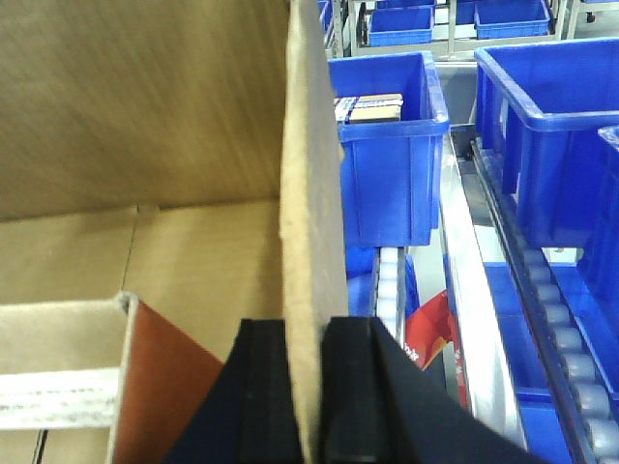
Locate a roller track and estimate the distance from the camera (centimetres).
column 561, row 338, 48.1 cm
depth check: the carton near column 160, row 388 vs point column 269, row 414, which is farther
The carton near column 160, row 388
